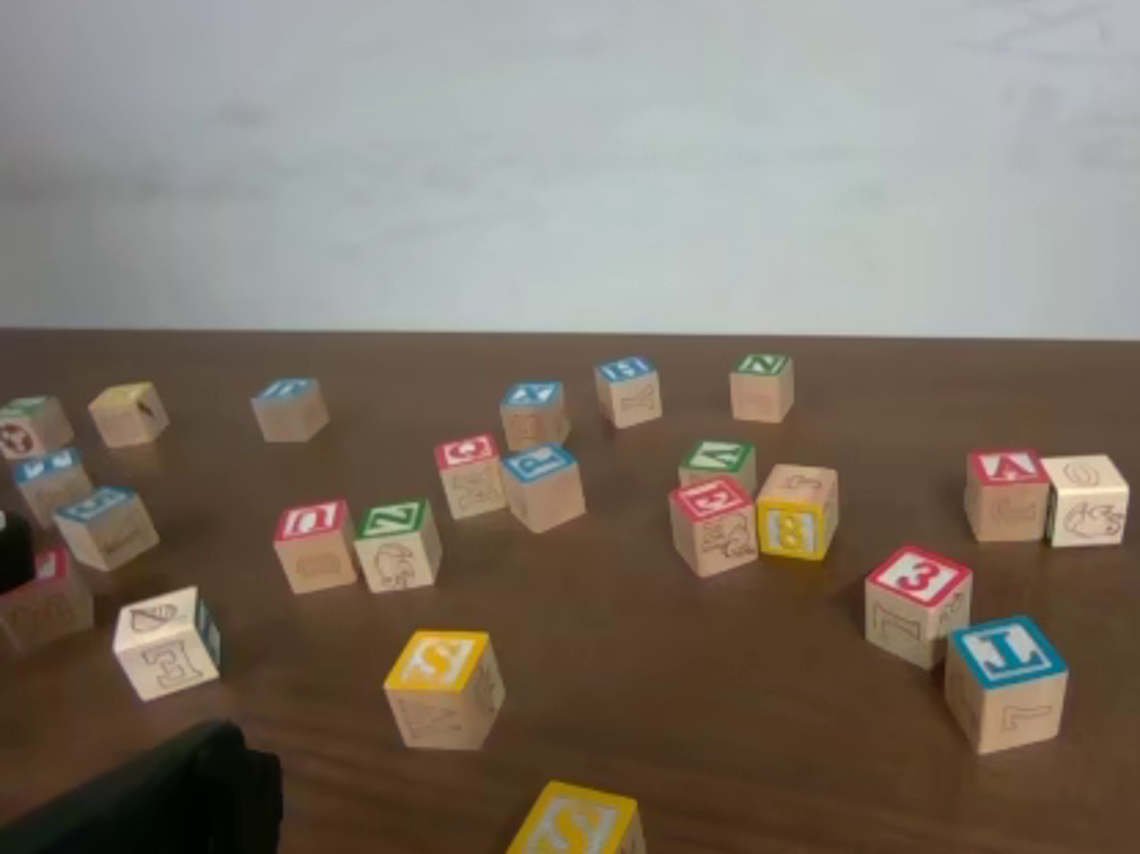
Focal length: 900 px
1. Between the green-faced cube @ (402,536) and the red-and-white cube @ (918,586), which is further from where the shot was taken?
The green-faced cube
